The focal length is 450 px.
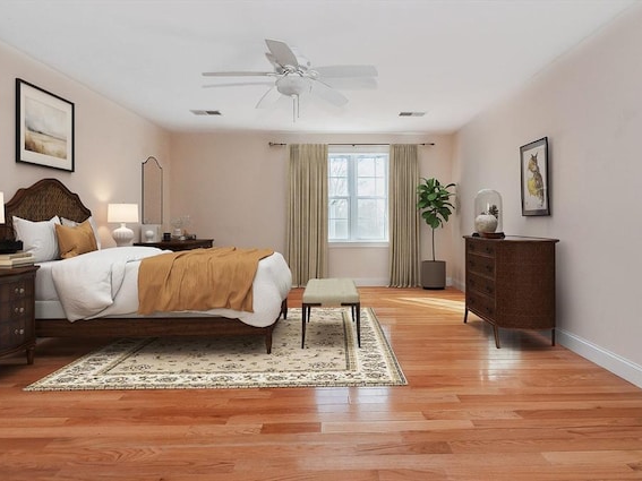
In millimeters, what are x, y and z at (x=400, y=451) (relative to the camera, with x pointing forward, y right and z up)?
(2099, 364, -970)

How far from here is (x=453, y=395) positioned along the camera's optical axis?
9.13 ft

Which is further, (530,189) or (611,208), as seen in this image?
(530,189)

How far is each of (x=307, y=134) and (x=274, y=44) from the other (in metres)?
4.57

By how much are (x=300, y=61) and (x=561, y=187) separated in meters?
2.55

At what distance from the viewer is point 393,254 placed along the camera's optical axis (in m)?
7.48

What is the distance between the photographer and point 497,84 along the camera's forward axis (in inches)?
191

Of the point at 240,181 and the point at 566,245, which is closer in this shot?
the point at 566,245

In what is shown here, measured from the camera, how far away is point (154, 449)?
6.87 ft

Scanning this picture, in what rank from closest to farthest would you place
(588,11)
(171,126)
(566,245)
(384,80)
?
(588,11) < (566,245) < (384,80) < (171,126)

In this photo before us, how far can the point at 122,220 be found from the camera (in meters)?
5.10

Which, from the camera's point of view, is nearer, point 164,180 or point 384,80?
point 384,80

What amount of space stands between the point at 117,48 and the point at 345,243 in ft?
15.4

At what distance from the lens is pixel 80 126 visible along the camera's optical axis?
471 cm

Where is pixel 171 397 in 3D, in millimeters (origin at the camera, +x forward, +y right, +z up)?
(2748, -917, -964)

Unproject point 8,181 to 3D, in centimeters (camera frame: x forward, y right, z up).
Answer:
(368, -260, 49)

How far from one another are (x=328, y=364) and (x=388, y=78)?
9.72 feet

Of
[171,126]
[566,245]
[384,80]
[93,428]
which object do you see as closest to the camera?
[93,428]

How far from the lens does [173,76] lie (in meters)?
4.52

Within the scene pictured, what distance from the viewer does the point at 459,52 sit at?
13.0 ft

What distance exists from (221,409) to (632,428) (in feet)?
7.09

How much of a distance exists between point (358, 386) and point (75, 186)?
361 cm

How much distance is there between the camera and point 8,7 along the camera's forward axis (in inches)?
120
